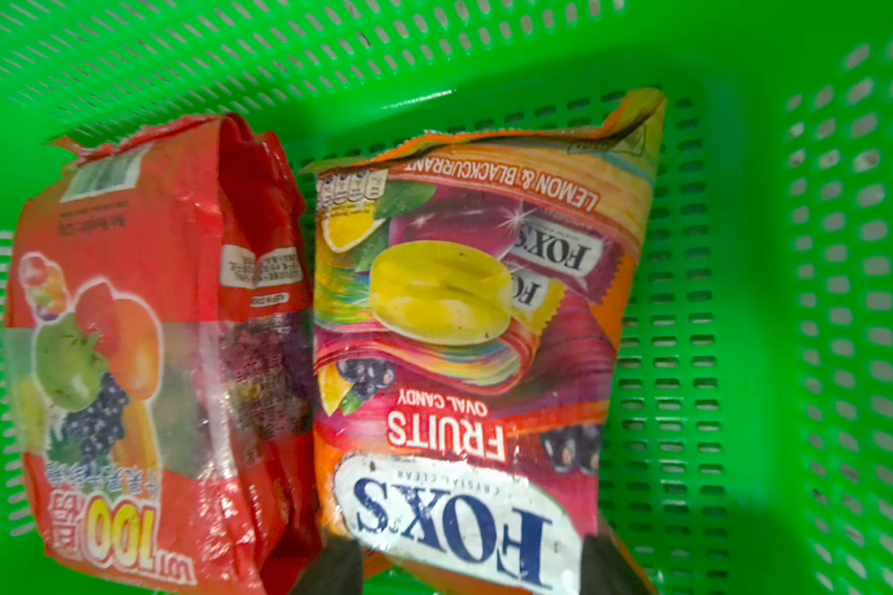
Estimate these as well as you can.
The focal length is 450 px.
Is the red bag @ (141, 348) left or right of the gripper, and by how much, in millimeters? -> 118 mm left
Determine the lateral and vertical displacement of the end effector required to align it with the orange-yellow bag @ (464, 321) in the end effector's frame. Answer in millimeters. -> 3 mm left / 23 mm up
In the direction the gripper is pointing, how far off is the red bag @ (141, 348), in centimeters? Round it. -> 7 cm
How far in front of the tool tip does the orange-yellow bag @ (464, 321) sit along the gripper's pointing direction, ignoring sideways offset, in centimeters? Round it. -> 6 cm
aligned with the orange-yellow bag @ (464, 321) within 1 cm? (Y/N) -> N
